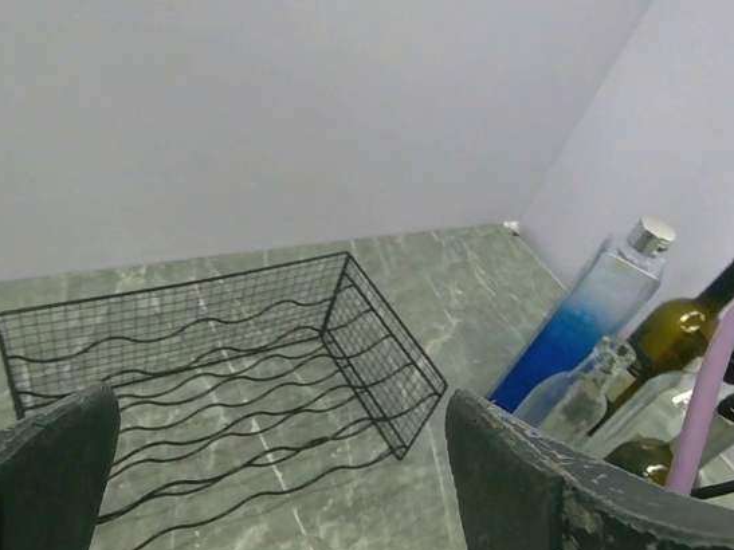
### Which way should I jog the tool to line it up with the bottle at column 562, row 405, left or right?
right

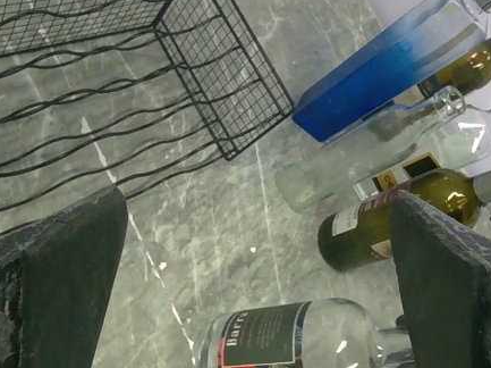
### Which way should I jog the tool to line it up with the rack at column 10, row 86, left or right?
left

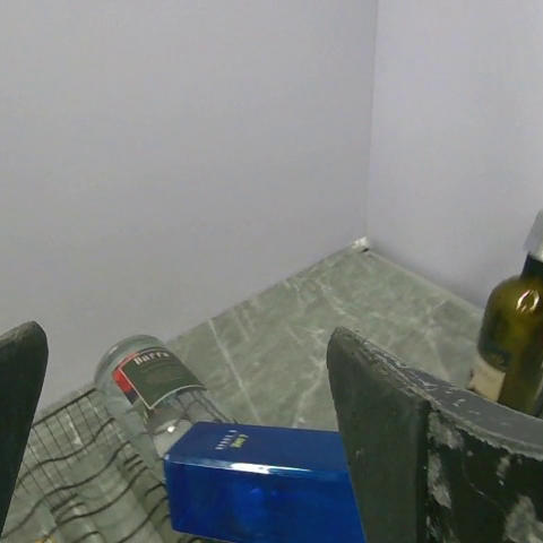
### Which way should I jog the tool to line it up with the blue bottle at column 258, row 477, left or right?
right

